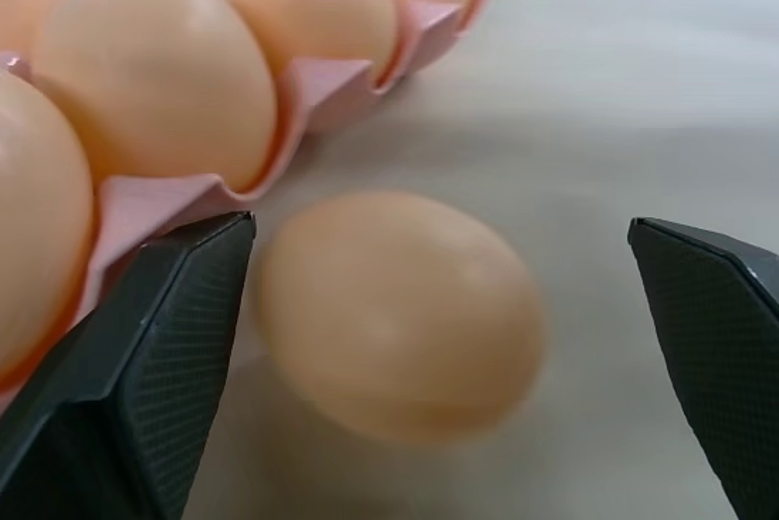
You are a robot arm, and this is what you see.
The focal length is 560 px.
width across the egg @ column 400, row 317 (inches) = 1.9
